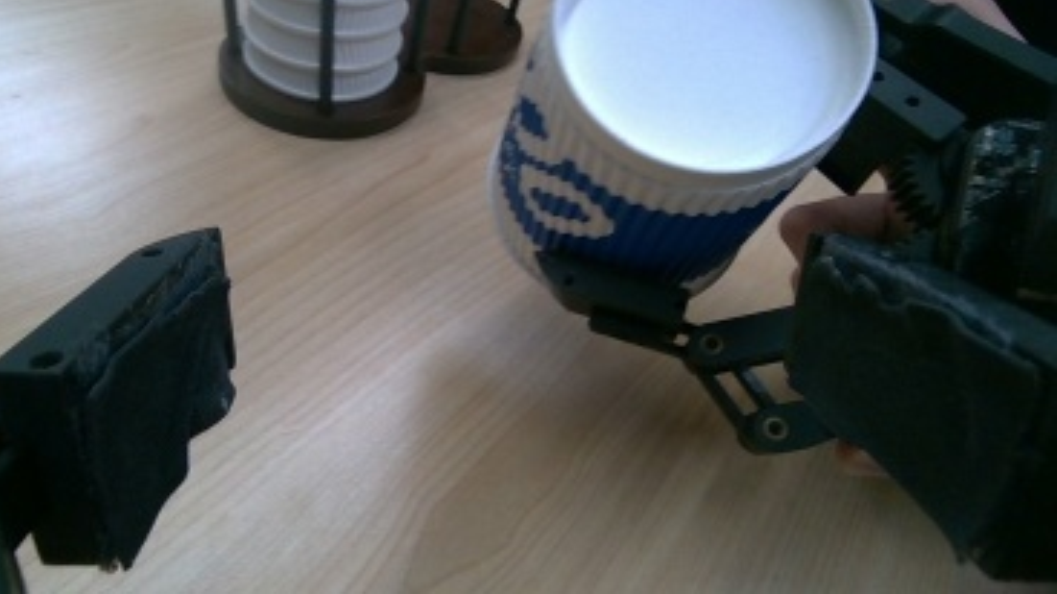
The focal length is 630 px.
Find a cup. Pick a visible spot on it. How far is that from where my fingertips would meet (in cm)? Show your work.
Where the fingertips would meet: pixel (502, 259), depth ≈ 11.2 cm
Cup: pixel (698, 76), depth ≈ 12.4 cm
Forward = object depth - fingertip depth = 12.4 - 11.2 = 1.2 cm
Right of the fingertips ≈ 4.0 cm
Down from the fingertips ≈ -3.6 cm
Straight-line distance = sqrt(forward^2 + right^2 + down^2) = sqrt(1.2^2 + 4.0^2 + (-3.6)^2) = 5.5 cm
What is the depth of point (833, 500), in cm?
21.3
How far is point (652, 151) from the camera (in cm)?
12.0
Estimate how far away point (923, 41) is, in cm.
15.5
